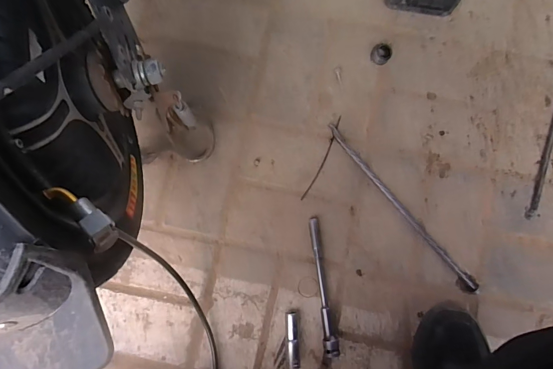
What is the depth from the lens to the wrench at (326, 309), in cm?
54.2
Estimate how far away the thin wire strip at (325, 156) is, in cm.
56.6
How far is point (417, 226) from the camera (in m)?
0.549
